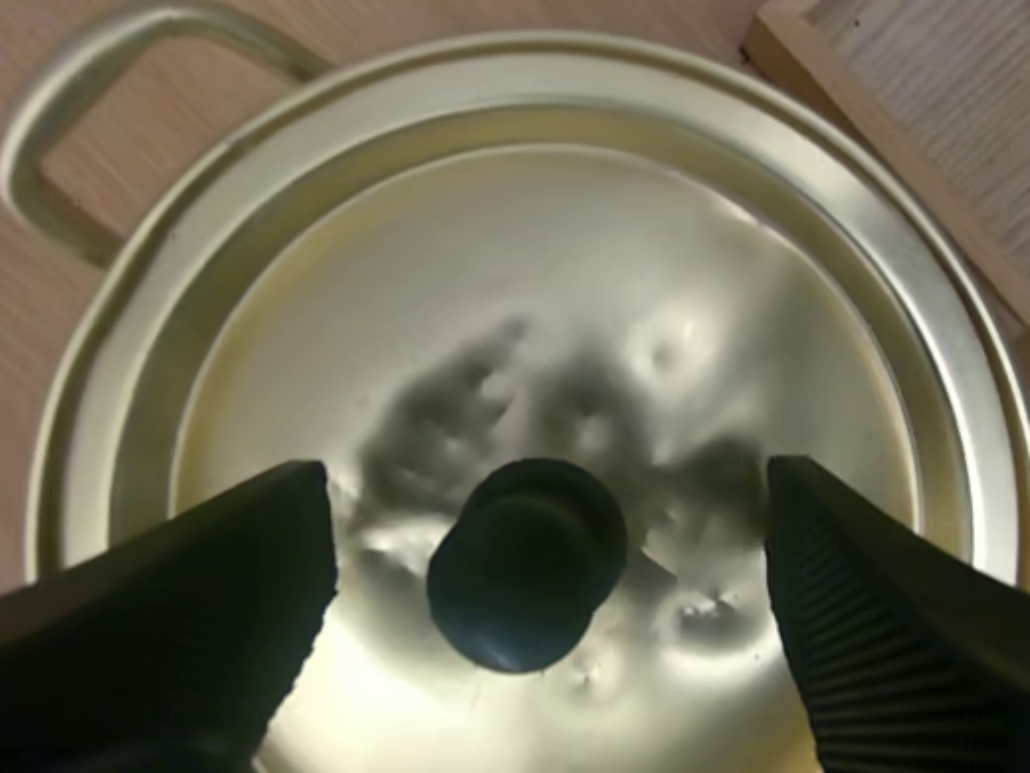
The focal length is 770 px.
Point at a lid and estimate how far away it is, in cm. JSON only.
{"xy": [486, 252], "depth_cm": 13.5}
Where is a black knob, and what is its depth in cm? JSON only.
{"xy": [521, 573], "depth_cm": 9.8}
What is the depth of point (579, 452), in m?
0.134
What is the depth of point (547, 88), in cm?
13.1
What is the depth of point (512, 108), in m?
0.132
